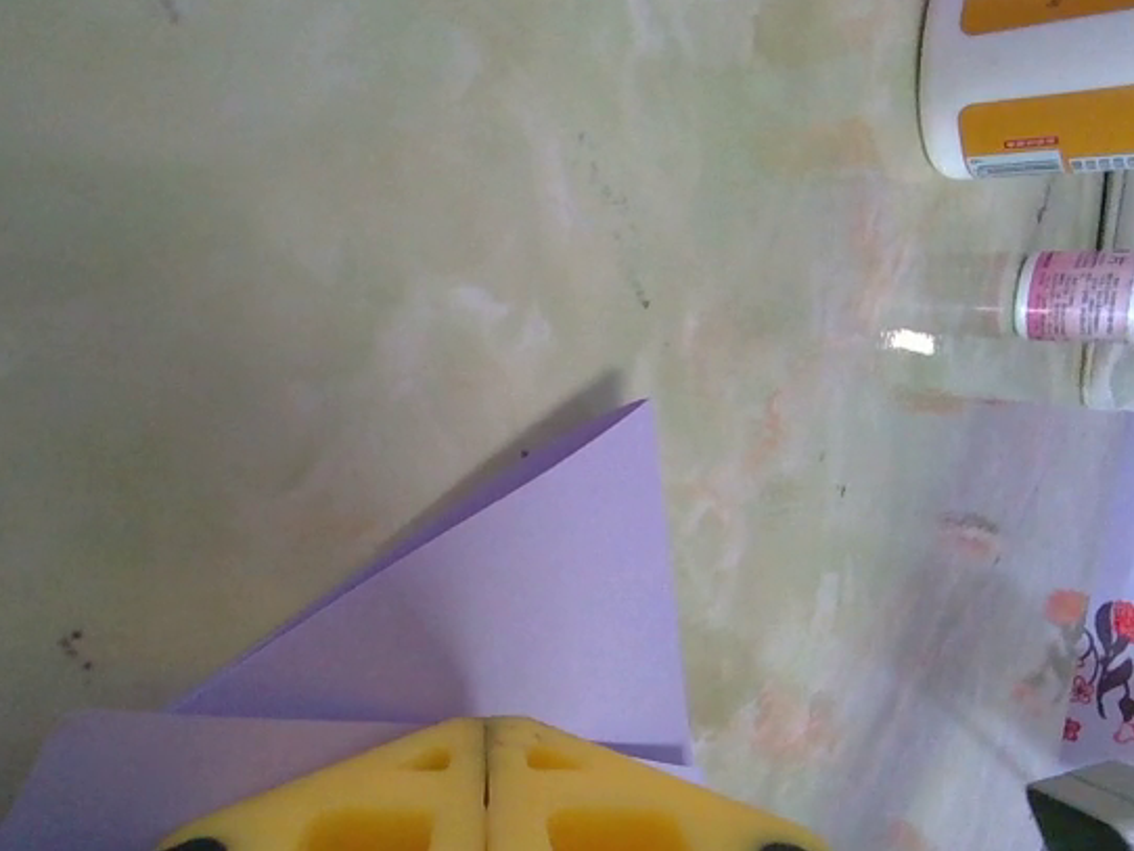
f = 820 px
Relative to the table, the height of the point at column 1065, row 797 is 44 millimetres.
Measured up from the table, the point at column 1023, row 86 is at 20 millimetres.
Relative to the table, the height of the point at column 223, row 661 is 0 millimetres.
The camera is 62 millimetres above the table.
